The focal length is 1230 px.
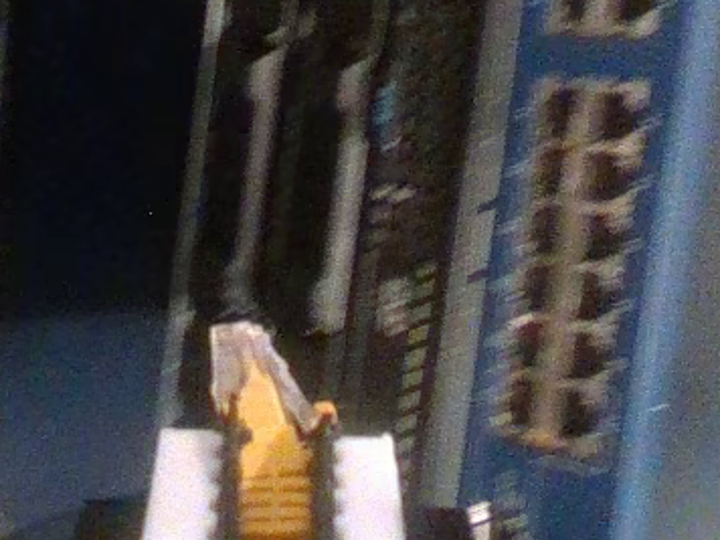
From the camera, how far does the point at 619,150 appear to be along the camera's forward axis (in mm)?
288

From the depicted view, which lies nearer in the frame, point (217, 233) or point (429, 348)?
point (429, 348)

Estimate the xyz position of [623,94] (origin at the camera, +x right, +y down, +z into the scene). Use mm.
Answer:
(61, -41, 287)

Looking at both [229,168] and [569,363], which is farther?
[229,168]

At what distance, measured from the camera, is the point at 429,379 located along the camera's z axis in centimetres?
30.4

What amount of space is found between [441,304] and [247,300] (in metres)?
0.056

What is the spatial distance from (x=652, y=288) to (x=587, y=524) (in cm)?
5.8

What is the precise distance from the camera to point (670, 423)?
0.309m

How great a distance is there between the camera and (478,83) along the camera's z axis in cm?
29.4

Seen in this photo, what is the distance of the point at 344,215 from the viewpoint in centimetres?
31.2

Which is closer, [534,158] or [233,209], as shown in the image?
[534,158]

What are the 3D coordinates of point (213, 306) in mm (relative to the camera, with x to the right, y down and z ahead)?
(-40, 10, 333)

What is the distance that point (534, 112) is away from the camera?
0.974ft

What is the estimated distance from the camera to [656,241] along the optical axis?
0.937 feet

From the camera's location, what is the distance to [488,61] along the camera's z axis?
29.4 centimetres

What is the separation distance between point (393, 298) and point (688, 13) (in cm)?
9.6

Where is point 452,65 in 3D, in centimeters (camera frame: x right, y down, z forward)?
(2.2, -4.9, 29.7)

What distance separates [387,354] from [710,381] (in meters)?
0.090

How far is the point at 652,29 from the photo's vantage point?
282mm

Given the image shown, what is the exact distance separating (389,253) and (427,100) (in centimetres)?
3.9

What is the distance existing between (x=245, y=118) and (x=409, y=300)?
0.220 feet
